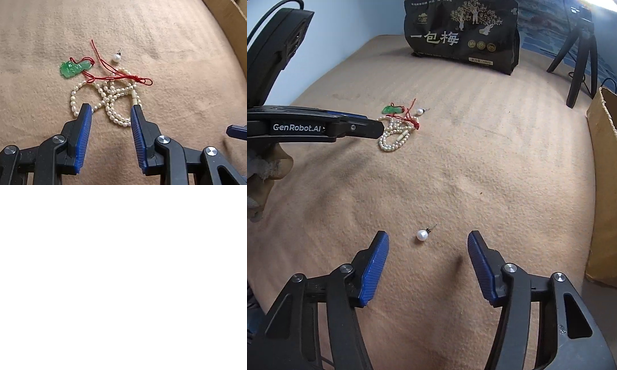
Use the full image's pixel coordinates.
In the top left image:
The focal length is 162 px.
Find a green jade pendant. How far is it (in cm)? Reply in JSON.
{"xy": [74, 68], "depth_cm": 15.5}
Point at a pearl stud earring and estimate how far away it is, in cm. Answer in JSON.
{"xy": [117, 58], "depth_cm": 16.8}
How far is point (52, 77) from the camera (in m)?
0.146
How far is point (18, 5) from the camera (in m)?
0.175
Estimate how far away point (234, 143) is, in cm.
15.6
